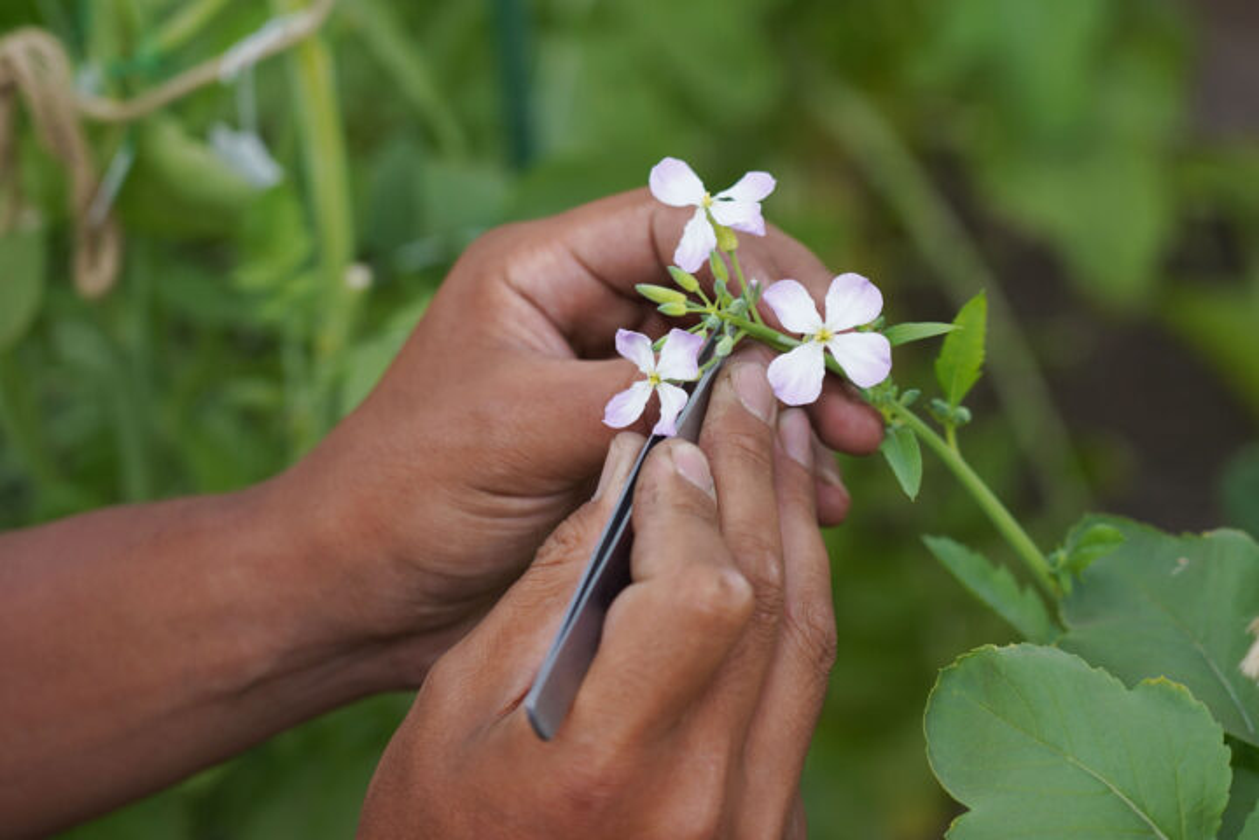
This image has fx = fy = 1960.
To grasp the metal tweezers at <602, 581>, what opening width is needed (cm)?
1.0 centimetres
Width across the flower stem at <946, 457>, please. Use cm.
0.5 centimetres
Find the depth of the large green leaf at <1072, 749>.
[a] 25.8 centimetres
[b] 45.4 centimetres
b
